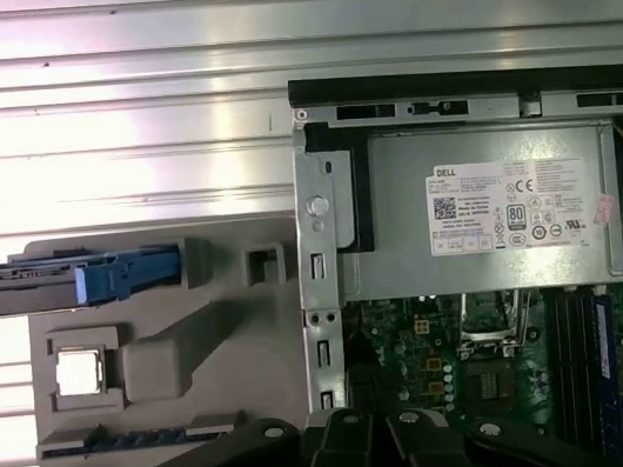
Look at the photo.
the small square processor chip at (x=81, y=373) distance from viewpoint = 34.9 centimetres
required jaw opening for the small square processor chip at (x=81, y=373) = 3.5 centimetres
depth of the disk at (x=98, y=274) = 21.7 centimetres
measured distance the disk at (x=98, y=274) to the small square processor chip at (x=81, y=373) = 18.2 centimetres
